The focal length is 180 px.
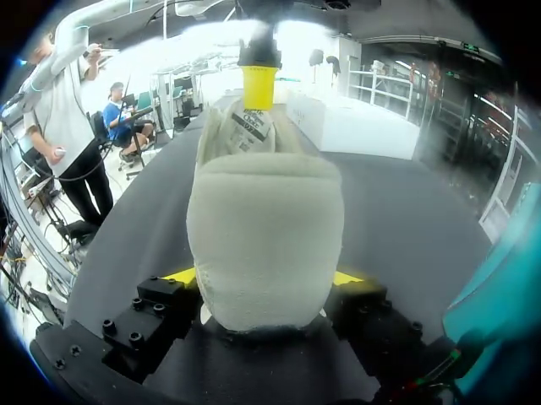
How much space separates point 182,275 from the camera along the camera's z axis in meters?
0.093

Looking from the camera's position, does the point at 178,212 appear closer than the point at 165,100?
Yes

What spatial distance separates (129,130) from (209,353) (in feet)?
7.929

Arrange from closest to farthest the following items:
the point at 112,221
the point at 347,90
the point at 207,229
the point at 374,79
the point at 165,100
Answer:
the point at 207,229
the point at 112,221
the point at 165,100
the point at 374,79
the point at 347,90

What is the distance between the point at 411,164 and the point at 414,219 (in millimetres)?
254

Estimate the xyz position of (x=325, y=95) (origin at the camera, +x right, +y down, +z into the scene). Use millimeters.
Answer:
(224, -404, 543)

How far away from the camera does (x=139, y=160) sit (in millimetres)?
2069

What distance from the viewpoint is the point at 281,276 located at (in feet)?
0.239

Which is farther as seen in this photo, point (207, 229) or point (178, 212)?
point (178, 212)

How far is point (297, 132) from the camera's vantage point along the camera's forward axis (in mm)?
436

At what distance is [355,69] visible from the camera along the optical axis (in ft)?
10.965

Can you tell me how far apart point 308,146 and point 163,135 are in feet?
5.998

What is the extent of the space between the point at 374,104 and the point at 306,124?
422.4 centimetres

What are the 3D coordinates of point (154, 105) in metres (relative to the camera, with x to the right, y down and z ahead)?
(-1.282, -1.158, 1.533)

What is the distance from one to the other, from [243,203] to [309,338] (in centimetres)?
10.7

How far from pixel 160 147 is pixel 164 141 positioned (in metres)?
0.081

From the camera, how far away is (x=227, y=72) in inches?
118.52

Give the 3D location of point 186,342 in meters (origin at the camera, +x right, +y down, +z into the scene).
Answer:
(-0.057, 0.100, 0.092)

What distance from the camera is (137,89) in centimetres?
233.0

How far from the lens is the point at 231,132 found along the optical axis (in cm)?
8.9

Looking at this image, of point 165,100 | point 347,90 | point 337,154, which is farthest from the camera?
point 347,90

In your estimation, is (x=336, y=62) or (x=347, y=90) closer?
(x=336, y=62)

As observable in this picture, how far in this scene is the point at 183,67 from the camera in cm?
123.2
